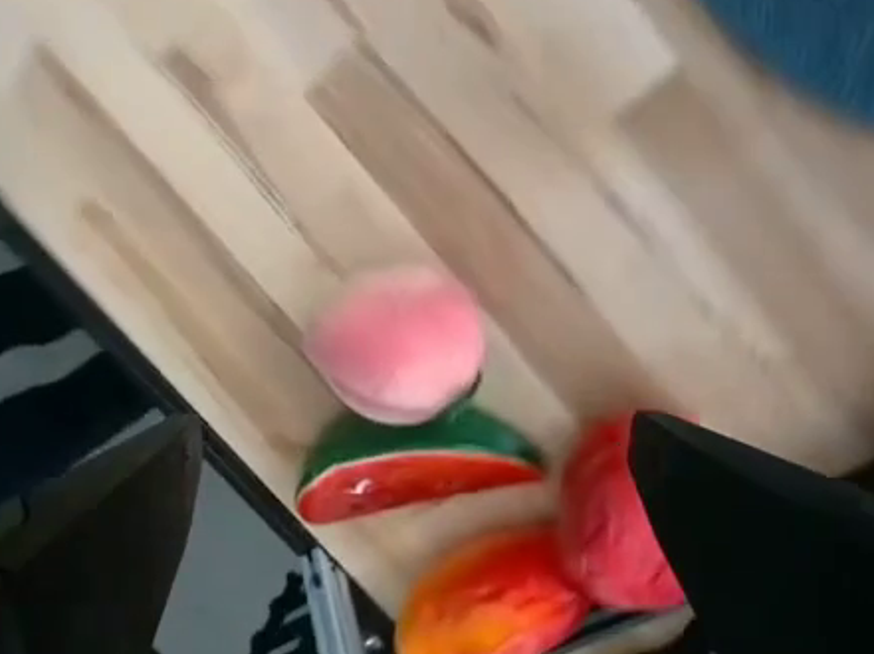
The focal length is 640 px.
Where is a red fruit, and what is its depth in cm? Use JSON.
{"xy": [613, 514], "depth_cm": 29.0}
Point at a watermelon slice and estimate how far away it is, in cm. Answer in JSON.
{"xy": [415, 464], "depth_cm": 33.8}
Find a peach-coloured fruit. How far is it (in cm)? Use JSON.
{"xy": [399, 343], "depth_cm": 27.8}
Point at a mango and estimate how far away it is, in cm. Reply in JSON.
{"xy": [496, 595], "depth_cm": 33.3}
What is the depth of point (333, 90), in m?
0.299
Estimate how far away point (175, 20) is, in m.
0.305
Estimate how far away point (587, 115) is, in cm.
27.5
